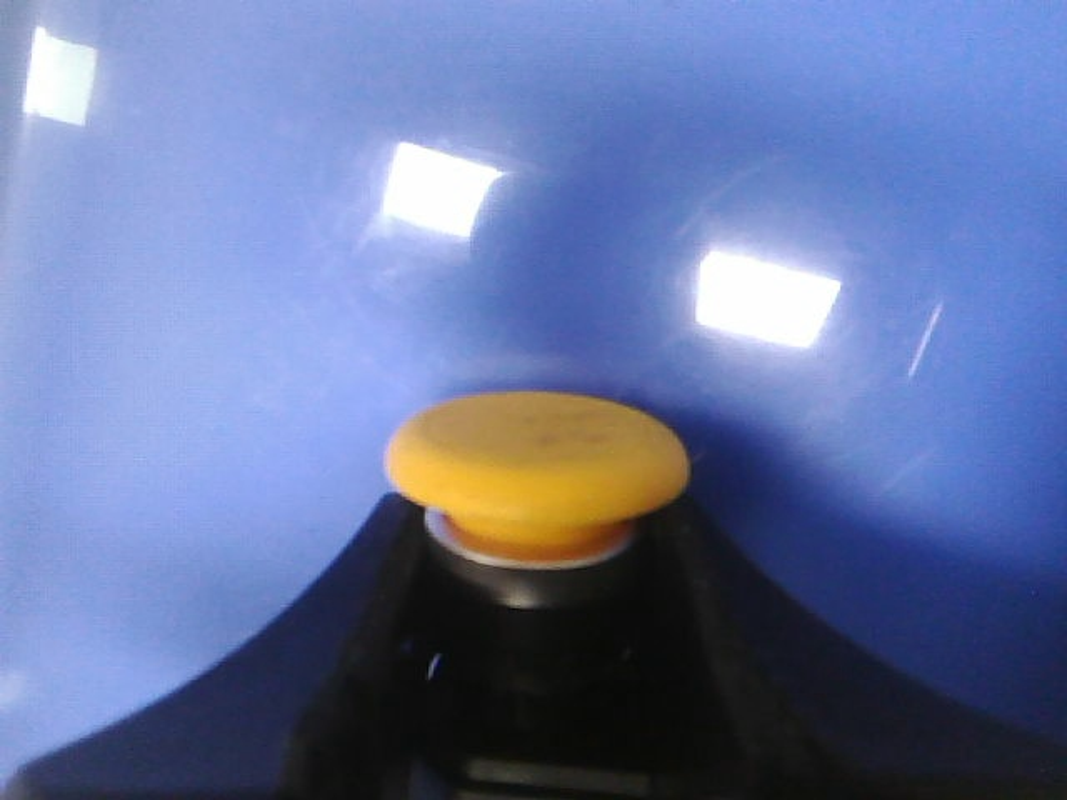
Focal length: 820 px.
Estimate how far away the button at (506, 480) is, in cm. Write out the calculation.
Real span ≈ 3.9 cm
Endpoints: (390, 480), (689, 480)
Span in pixels = 689 - 390 = 299 px
Distance = focal length · real span / span in pixels = 820 · 3.9 / 299 = 10.7 cm
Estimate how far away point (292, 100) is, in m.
0.124
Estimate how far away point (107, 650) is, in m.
0.143
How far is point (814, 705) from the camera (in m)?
0.066
